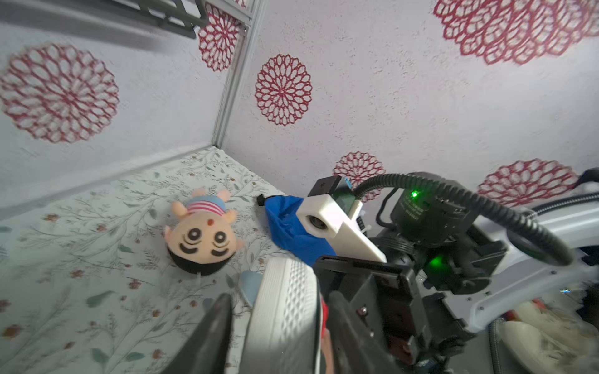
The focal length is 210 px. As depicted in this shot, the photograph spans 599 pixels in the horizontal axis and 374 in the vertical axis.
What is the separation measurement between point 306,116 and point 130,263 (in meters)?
0.604

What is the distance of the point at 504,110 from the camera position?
21.12 inches

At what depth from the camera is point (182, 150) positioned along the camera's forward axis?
70.0 centimetres

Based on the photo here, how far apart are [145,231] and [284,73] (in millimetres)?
587

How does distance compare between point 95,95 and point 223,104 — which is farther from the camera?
point 223,104

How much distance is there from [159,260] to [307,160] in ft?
1.761

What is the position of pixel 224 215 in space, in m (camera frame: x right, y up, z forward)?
(-0.134, -0.062, 0.464)

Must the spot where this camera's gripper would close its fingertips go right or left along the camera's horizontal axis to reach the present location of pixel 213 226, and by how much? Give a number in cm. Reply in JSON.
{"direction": "left", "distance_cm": 13.3}

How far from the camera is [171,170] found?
60.9 cm

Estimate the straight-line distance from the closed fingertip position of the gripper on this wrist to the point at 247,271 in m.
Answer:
0.379

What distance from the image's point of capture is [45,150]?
0.390 m

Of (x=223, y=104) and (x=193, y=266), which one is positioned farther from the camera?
(x=223, y=104)

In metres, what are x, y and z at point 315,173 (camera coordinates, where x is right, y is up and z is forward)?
(0.111, 0.042, 0.776)

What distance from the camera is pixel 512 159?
22.21 inches

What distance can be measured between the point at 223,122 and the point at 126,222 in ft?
1.598

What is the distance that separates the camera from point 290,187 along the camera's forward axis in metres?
0.830

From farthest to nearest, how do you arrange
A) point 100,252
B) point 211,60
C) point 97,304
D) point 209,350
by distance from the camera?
point 211,60 → point 100,252 → point 97,304 → point 209,350

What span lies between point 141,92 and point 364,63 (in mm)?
595

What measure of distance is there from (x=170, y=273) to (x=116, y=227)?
0.458 ft

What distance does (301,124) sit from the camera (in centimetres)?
73.4

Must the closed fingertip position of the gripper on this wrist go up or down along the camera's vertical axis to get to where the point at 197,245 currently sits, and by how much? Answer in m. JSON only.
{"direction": "down", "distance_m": 0.049}

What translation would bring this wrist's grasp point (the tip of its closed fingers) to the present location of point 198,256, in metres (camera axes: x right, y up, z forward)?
(-0.151, -0.066, 0.271)

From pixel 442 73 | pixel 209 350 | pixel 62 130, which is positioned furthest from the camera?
pixel 442 73

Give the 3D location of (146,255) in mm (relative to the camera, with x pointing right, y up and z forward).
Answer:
(-262, -125, 397)

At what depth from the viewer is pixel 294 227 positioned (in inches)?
22.78

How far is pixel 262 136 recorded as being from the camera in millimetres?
801

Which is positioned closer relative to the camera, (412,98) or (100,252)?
(100,252)
